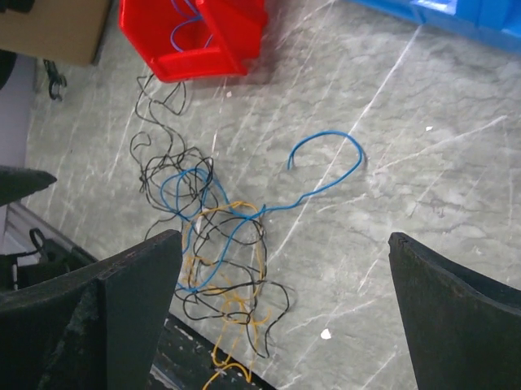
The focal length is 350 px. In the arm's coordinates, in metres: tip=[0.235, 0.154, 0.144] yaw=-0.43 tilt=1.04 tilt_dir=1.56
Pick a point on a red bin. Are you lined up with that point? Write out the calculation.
Red bin: at (218, 61)
Going straight down, the gripper lands at: (396, 224)
Offset right in the picture ≈ -0.142 m
Offset up in the picture ≈ 0.142 m
Picture right, in the arm's axes = (cos(yaw), sin(yaw)) = (cos(-0.43), sin(-0.43)) = (0.909, -0.417)
Picture up, in the arm's axes = (-sin(yaw), cos(yaw)) = (0.417, 0.909)
Move = offset right × picture right + offset up × picture up = -0.142 × (0.909, -0.417) + 0.142 × (0.417, 0.909) = (-0.070, 0.188) m
New position = tip + move = (0.235, 0.154) + (-0.070, 0.188) = (0.165, 0.342) m
Length of the move = √((-0.070)² + 0.188²) = 0.201 m
Lined up (within 0.02 m)? 0.201 ≥ 0.02, so no
